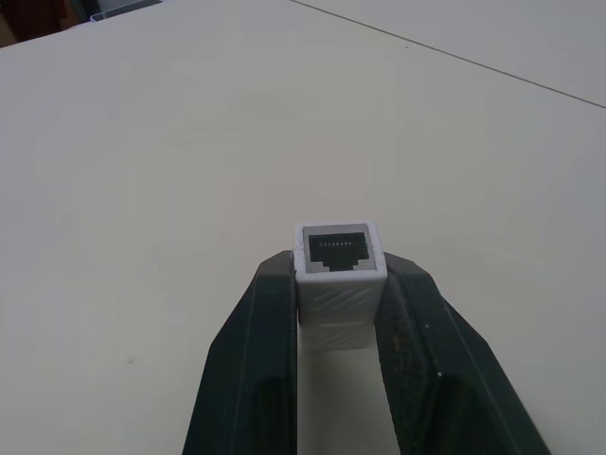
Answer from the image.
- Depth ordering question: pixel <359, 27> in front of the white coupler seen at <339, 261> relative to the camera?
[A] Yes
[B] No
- [B]
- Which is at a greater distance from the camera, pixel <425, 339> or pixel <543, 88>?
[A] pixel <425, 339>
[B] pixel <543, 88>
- [B]
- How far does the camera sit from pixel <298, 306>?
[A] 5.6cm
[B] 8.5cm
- [B]
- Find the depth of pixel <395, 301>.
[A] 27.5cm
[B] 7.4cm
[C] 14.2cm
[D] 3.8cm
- [B]
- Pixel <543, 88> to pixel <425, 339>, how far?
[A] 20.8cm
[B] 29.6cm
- [A]
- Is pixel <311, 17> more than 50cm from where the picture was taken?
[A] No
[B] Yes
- [A]
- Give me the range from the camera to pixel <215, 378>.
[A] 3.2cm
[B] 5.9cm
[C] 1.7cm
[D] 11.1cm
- [B]
